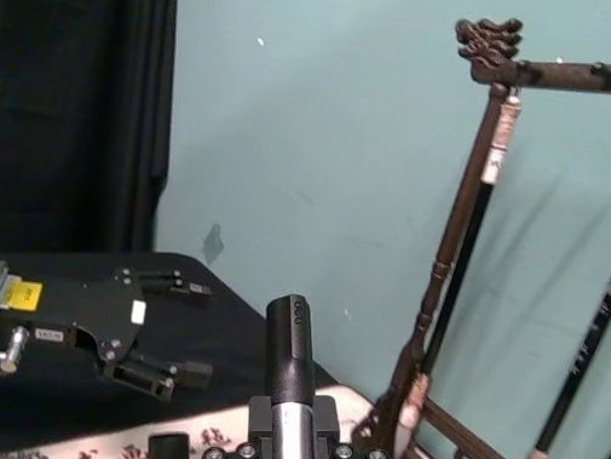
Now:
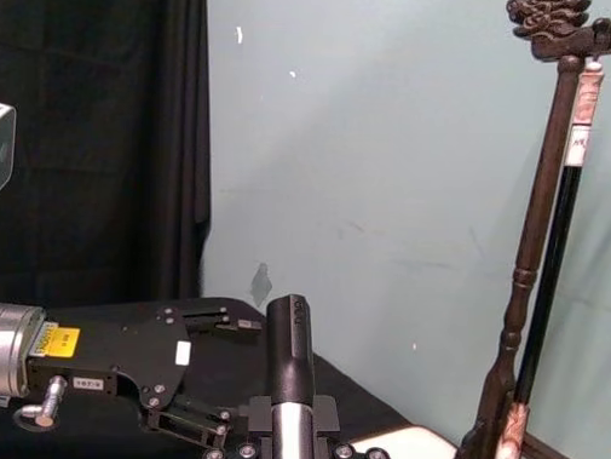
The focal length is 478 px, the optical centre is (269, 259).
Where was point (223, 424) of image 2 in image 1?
[171, 377]
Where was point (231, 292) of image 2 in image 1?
[183, 248]
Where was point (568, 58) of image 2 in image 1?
[497, 86]
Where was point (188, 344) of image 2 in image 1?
[143, 304]
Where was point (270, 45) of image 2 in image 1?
[241, 7]
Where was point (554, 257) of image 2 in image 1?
[464, 257]
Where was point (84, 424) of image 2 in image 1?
[36, 368]
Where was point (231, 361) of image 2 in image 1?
[179, 316]
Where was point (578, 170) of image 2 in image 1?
[491, 187]
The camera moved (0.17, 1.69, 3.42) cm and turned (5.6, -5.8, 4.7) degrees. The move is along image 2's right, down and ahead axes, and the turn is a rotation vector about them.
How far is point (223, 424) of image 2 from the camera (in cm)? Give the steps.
Match in image 1: (171, 377)
Lens distortion: small
Corrected for the turn = (171, 377) rotated by (-5.6, 5.8, -4.7) degrees = (230, 432)
Parallax in y = 432 - 424 = 8 px, too small to triangulate
Depth ≈ 28.0 cm
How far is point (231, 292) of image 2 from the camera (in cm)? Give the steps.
Match in image 1: (183, 248)
Lens distortion: small
Corrected for the turn = (183, 248) rotated by (-5.6, 5.8, -4.7) degrees = (233, 300)
Parallax in y = 300 - 292 = 8 px, too small to triangulate
Depth ≈ 91.6 cm
